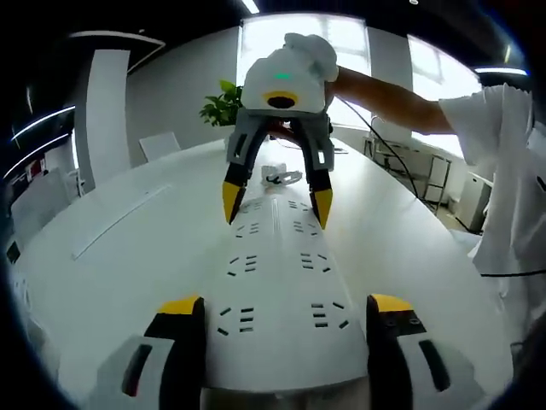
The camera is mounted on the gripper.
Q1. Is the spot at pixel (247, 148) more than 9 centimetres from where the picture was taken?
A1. Yes.

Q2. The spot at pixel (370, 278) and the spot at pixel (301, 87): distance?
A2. 17.5 centimetres.

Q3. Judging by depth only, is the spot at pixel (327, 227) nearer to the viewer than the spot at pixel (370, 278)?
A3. No.

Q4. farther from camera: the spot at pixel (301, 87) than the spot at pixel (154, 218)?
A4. No.

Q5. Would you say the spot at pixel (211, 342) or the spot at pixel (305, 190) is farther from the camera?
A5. The spot at pixel (305, 190).

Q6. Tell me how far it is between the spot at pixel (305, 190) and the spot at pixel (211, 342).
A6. 29.3 centimetres.

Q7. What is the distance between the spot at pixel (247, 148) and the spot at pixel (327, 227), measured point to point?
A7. 13.4 centimetres.

